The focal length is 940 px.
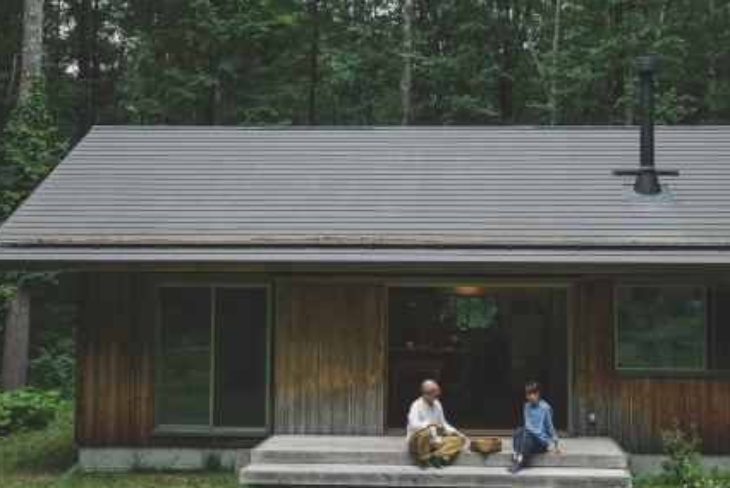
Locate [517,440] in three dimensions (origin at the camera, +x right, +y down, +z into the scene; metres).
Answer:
(1.67, 2.14, 10.28)

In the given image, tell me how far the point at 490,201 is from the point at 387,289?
1852mm

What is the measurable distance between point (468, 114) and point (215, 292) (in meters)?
12.4

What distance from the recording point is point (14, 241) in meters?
11.3

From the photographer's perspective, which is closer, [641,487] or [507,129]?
[641,487]

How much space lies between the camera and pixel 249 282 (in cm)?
1166

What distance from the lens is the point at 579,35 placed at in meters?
23.7

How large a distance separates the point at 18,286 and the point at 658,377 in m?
10.5

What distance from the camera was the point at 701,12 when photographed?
25.8m

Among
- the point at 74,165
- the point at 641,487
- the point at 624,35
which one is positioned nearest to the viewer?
the point at 641,487

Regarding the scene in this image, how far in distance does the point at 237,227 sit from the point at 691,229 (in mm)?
5478

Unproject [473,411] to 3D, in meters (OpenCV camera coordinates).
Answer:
(1.58, 2.43, 13.70)

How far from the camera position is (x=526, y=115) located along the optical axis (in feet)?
78.9

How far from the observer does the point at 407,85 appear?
866 inches

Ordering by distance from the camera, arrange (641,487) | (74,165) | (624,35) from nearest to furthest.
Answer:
(641,487) → (74,165) → (624,35)

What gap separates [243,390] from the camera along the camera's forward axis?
461 inches

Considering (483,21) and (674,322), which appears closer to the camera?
(674,322)

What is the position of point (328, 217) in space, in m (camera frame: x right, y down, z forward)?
(-0.44, -0.34, 11.84)

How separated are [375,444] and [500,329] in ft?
22.5

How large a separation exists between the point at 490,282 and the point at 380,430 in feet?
7.34

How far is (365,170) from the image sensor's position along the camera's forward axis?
43.5 ft

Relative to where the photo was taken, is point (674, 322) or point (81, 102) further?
point (81, 102)

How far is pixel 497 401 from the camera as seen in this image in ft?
49.1
